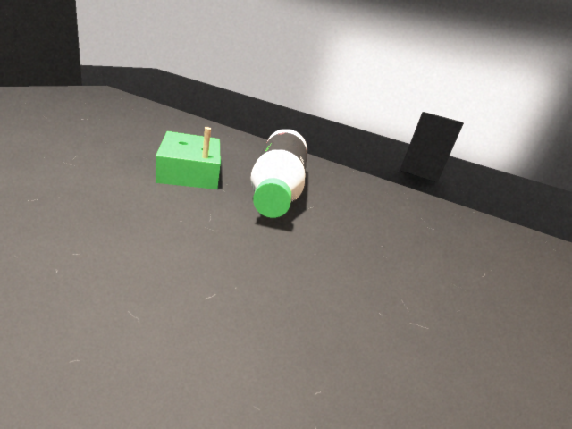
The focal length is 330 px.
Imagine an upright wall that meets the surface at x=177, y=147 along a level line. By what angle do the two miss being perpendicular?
2°
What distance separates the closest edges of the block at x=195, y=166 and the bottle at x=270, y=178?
31 millimetres
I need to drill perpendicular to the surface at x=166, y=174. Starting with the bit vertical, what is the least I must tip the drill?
90°
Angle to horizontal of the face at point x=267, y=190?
90°
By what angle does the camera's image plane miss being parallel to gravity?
27°
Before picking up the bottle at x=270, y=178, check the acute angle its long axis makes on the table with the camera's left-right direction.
85°
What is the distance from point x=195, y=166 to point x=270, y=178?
82 millimetres
